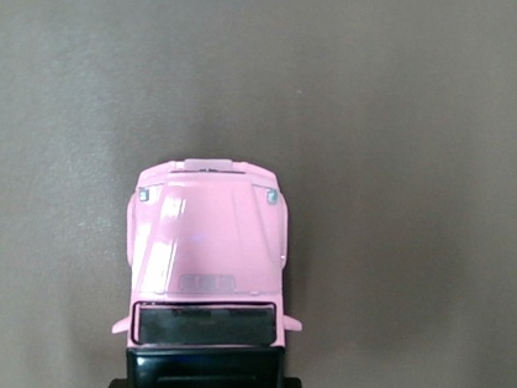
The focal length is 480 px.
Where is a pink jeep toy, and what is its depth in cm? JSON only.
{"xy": [207, 219], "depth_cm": 13.1}
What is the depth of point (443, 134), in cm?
16.9
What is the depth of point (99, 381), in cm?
17.3
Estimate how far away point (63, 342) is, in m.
0.170
